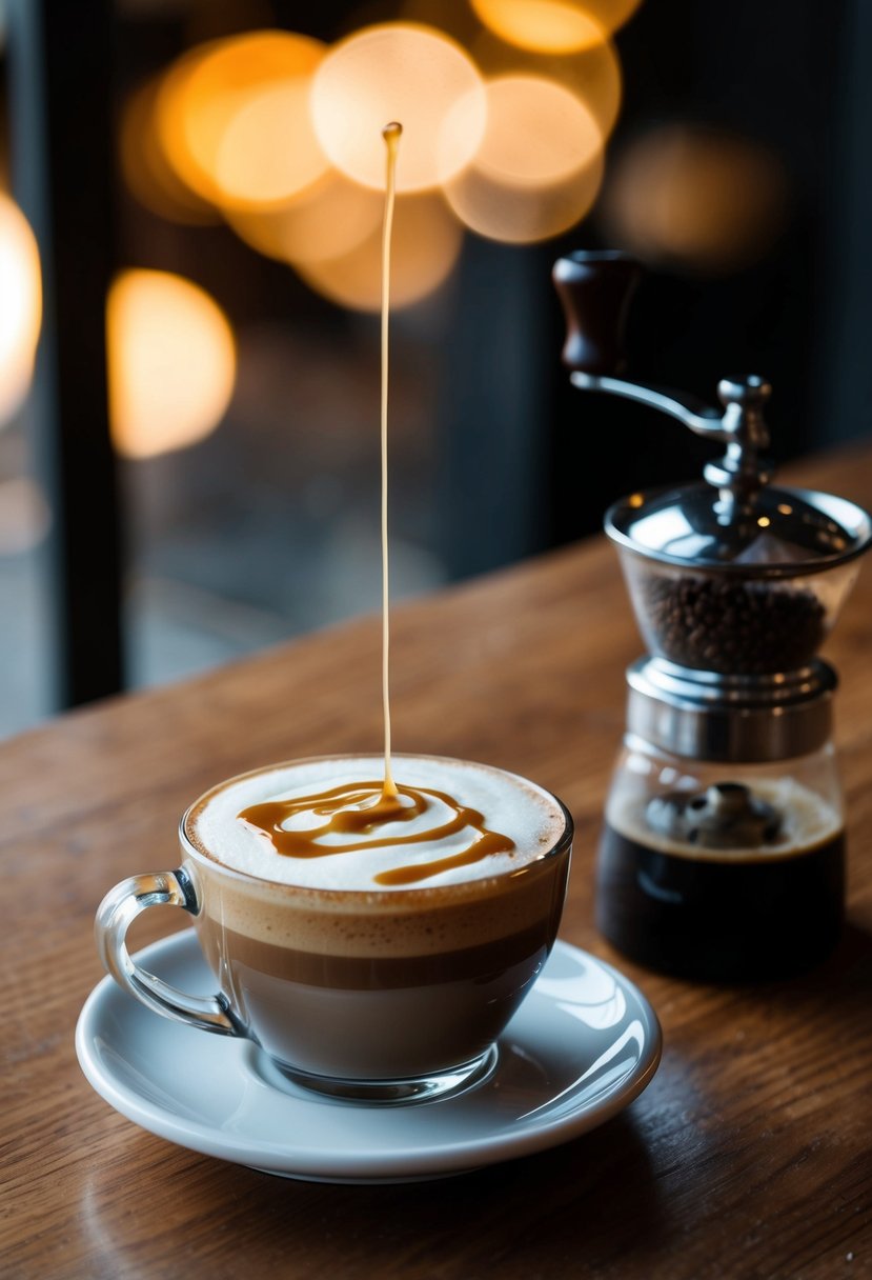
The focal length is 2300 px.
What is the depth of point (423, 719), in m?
0.885
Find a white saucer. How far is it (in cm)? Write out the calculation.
Position in the image: (351, 1141)
Edge pixels: (96, 1084), (653, 1068)
Apparent span = sqrt((653 - 96)**2 + (1084 - 1068)**2) = 557 px
True span ~ 14.1 cm
Distance from the camera = focal length * true span / apparent span = 2300 * 14.1 / 557 = 58.2 cm
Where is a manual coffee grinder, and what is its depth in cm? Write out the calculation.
Position in the image: (717, 683)
Edge pixels: (635, 264), (748, 976)
Apparent span = sqrt((748 - 635)**2 + (976 - 264)**2) = 721 px
True span ~ 21.0 cm
Distance from the camera = focal length * true span / apparent span = 2300 * 21.0 / 721 = 67.0 cm
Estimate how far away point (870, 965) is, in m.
0.681
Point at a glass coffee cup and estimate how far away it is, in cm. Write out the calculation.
Position in the image: (361, 936)
Edge pixels: (100, 952), (556, 924)
Apparent span = sqrt((556 - 100)**2 + (952 - 924)**2) = 457 px
True span ~ 11.3 cm
Distance from the camera = focal length * true span / apparent span = 2300 * 11.3 / 457 = 56.9 cm
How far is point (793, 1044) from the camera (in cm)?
63.8
